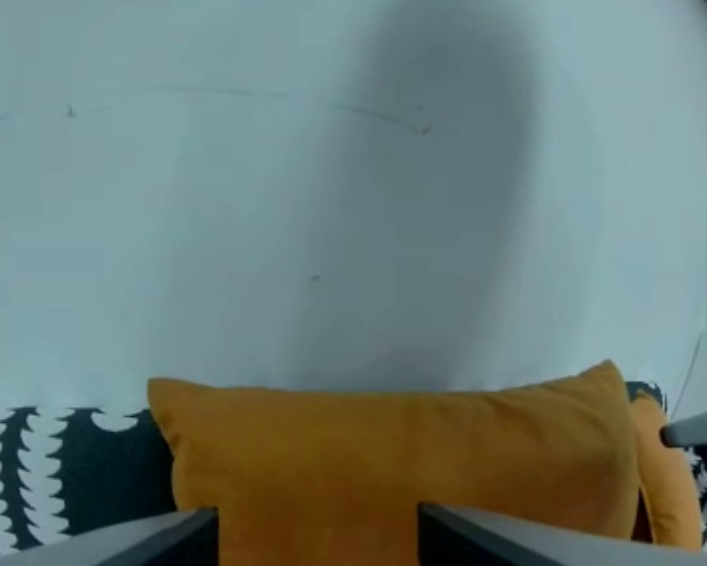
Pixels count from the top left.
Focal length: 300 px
Estimate depth: pixel (x=229, y=277). Answer in cm. Tell me briefly.
Answer: The estimated depth of pixel (x=229, y=277) from the camera is 26.3 centimeters.
I'd like to know the distance between pixel (x=236, y=292) and pixel (x=83, y=294). Answer in cm. Tell me briefly.
Answer: Pixel (x=236, y=292) and pixel (x=83, y=294) sit about 14.1 centimeters from each other.
Measure how far pixel (x=511, y=141) and pixel (x=181, y=356) are from each other. Answer in cm. Tell me briefly.
Answer: Measured in 3D, the distance from pixel (x=511, y=141) to pixel (x=181, y=356) is 44.4 centimeters.
